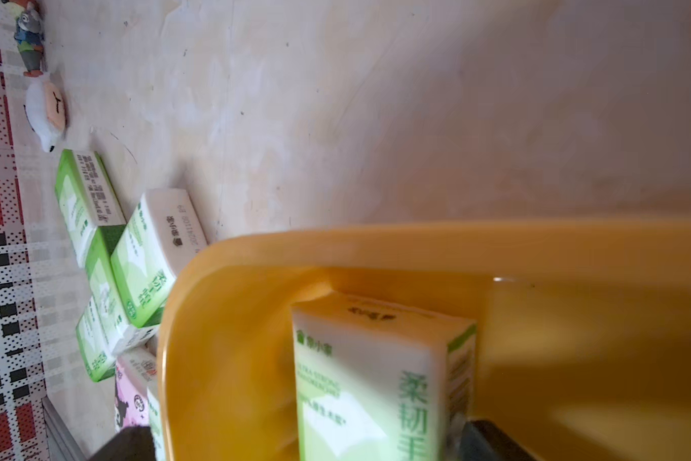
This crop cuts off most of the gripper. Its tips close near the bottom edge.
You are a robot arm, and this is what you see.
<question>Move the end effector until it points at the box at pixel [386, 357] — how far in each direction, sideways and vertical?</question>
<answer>0.021m right; 0.028m up</answer>
